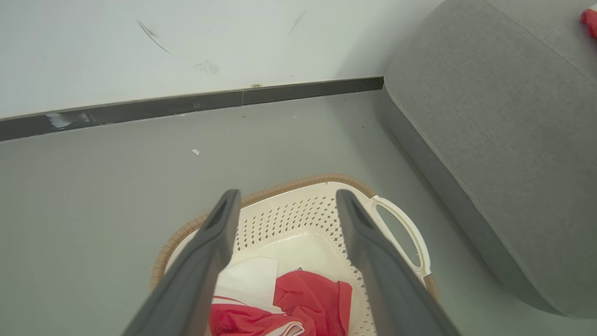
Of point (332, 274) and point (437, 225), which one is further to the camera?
point (437, 225)

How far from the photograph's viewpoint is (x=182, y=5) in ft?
1.17

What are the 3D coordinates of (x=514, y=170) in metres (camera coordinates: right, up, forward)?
(0.319, -0.004, 0.352)

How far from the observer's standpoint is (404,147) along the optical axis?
0.58m

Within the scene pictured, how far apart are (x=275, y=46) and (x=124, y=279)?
47.6 cm

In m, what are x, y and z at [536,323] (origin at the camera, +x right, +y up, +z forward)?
(0.474, -0.311, 0.465)

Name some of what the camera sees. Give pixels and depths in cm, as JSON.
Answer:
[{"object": "basket", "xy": [301, 184], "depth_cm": 32.9}, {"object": "clothing", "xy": [313, 297], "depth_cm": 33.4}]

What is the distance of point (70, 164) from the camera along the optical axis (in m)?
0.37

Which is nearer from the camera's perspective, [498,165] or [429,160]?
[498,165]

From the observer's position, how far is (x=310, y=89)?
624 mm

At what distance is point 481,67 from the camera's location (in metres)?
0.37

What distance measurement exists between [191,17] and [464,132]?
0.49 m

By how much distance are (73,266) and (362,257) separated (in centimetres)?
40.8

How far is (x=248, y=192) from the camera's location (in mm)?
435

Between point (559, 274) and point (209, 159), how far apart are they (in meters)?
0.57

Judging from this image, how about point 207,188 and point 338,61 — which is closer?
point 207,188

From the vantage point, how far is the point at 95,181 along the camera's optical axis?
36.7 cm

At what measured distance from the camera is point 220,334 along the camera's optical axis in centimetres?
26.8
